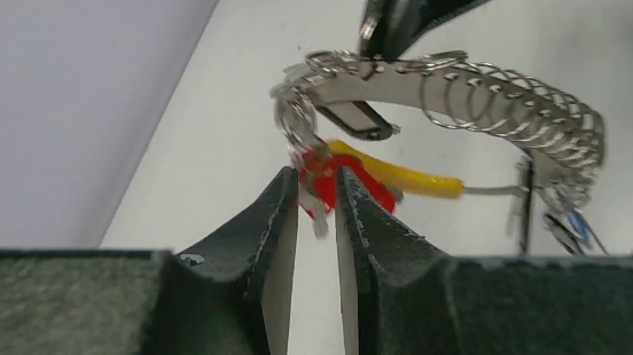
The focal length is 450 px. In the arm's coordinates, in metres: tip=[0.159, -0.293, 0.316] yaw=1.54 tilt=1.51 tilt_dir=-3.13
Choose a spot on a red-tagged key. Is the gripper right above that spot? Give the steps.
Red-tagged key: pixel (321, 172)
Where the gripper would land: (506, 332)
Gap right in the image ≈ -0.011 m
Gap up in the image ≈ 0.016 m
Image right, in the arm's axes = (cos(yaw), sin(yaw)) = (cos(1.54), sin(1.54)) = (0.031, 1.000)
Image up, in the arm's axes = (-sin(yaw), cos(yaw)) = (-1.000, 0.031)
Move = gap right * image right + gap up * image up = -0.011 * (0.031, 1.000) + 0.016 * (-1.000, 0.031) = (-0.016, -0.011) m
Target = tip + move = (0.159, -0.293) + (-0.016, -0.011) = (0.143, -0.304) m
Distance to move = sqrt((-0.016)^2 + (-0.011)^2) = 0.019 m
Lined up (within 0.02 m)? 0.019 < 0.02, so yes
